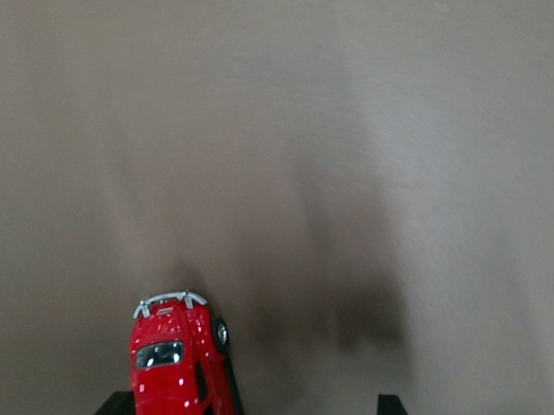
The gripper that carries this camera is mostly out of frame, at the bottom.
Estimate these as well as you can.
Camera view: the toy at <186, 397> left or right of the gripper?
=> left
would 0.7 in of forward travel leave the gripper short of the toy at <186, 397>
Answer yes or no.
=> no
